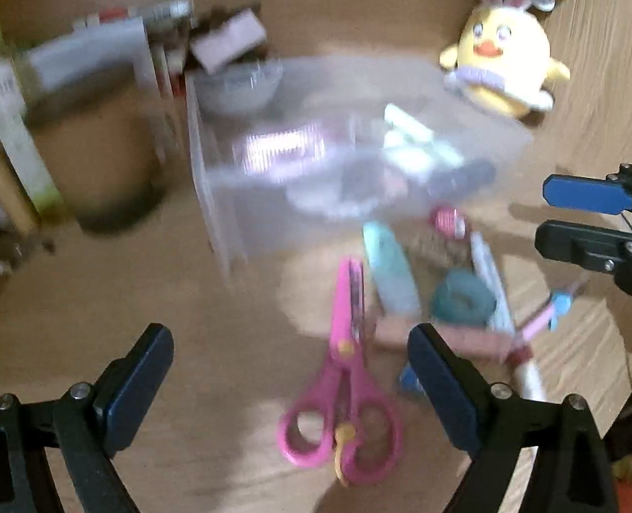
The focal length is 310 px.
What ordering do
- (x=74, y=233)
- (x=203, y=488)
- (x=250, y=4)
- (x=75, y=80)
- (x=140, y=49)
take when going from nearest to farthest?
1. (x=203, y=488)
2. (x=75, y=80)
3. (x=140, y=49)
4. (x=74, y=233)
5. (x=250, y=4)

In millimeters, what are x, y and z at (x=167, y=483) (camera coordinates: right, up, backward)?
(-71, -116, -109)

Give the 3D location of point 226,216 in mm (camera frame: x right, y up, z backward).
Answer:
(-45, 20, -151)

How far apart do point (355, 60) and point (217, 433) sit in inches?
12.57

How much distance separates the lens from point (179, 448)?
0.12 m

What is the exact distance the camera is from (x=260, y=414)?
139 millimetres

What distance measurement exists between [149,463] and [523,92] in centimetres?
50.2

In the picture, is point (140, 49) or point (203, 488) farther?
point (140, 49)

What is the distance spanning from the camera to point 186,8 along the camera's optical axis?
0.18 meters

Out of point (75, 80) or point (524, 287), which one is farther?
point (524, 287)

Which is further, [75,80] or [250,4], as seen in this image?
[250,4]

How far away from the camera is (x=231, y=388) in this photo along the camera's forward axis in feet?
0.48

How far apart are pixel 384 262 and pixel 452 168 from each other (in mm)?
83

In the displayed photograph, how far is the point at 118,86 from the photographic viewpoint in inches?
5.28

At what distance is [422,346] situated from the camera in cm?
10.0

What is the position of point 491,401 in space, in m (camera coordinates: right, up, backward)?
(0.047, -0.039, -0.065)

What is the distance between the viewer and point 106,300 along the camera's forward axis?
169mm

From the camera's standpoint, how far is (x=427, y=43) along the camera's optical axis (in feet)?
1.22

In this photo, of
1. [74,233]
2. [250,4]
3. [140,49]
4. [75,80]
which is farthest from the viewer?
[250,4]

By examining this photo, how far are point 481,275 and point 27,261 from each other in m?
0.36

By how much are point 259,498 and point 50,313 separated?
0.602 ft

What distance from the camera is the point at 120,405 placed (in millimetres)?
61

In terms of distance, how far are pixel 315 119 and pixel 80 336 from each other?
0.29 metres
